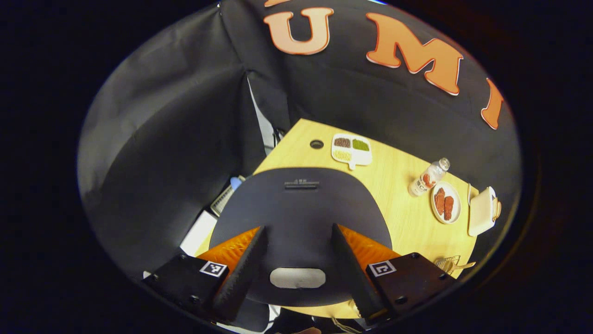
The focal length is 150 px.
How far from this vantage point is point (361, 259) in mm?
80

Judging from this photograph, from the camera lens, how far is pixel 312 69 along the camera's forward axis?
18.83 inches

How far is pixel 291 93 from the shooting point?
2.296 feet

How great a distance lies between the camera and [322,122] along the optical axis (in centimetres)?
70.7

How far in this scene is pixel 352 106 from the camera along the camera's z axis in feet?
1.747

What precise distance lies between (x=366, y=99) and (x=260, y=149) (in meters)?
0.956

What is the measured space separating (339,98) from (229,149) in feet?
2.437

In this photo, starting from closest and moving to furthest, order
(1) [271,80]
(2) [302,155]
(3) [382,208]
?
(3) [382,208], (2) [302,155], (1) [271,80]

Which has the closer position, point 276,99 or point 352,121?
point 352,121

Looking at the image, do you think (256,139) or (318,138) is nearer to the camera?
(318,138)

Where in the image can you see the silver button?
(296, 277)

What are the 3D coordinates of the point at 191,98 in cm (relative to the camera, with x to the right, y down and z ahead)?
(-44.9, -34.0, 44.0)

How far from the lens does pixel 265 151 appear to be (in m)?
1.302

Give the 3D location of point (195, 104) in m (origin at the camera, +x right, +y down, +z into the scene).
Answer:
(-0.447, -0.322, 0.478)

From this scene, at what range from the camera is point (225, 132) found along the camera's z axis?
30.59 inches

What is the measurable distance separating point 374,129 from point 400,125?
0.123 metres

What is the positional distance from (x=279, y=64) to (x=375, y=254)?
0.818 m

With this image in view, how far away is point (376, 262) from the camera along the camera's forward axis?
0.071m
